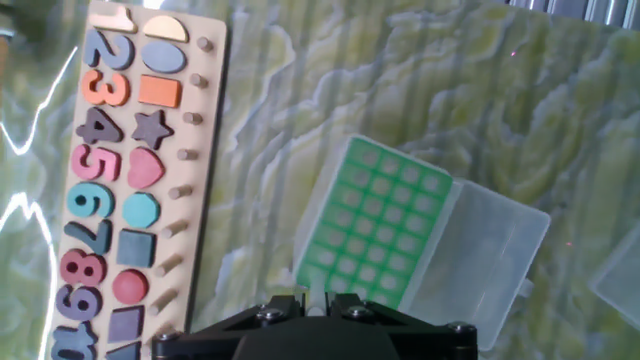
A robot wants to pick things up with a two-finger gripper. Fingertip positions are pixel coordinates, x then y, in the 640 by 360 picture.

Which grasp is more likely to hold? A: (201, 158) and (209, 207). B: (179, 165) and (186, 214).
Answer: B

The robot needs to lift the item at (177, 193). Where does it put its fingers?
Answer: [[179, 174], [183, 205]]

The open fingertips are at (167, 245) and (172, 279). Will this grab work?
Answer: Yes

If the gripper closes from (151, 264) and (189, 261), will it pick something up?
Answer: Yes

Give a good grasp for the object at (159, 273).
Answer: [[159, 251], [181, 273]]

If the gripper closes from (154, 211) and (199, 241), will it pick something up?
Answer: Yes

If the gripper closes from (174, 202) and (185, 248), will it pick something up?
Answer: Yes

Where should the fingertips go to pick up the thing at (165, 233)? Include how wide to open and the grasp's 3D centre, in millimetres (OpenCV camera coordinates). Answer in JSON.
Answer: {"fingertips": [[170, 212], [183, 241]], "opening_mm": 33, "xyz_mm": [-152, 53, 472]}

